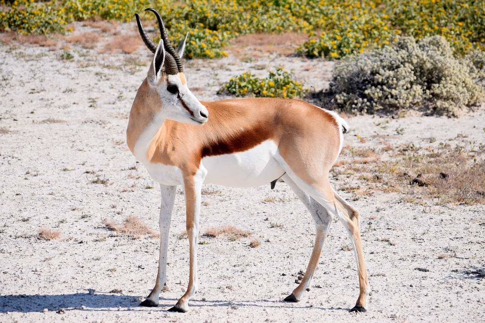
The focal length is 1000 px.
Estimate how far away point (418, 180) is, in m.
16.734
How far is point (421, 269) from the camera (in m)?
11.633
